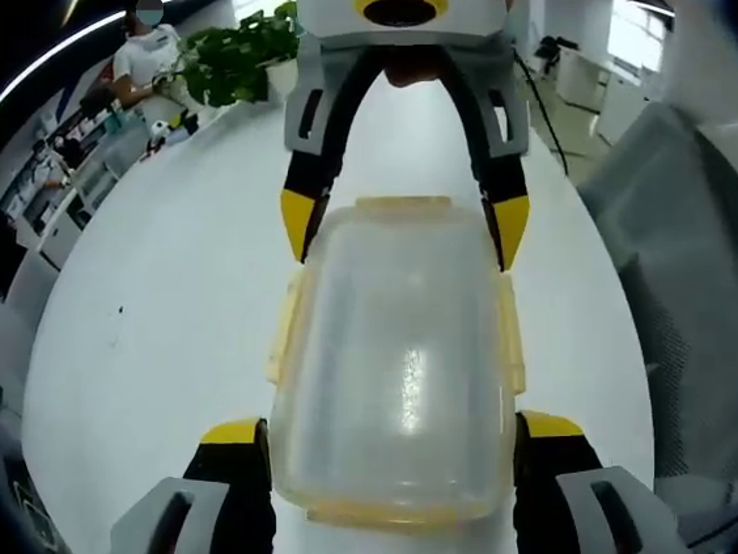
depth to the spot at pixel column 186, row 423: 7.0 in
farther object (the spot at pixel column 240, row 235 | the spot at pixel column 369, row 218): the spot at pixel column 240, row 235
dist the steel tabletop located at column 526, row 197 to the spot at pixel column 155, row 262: can't see any steel tabletop
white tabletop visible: yes
